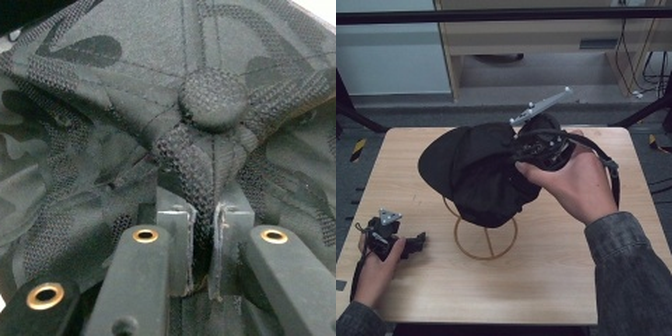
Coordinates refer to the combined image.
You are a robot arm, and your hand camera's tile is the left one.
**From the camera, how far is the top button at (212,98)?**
8.2 cm.

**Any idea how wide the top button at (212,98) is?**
1.7 cm.

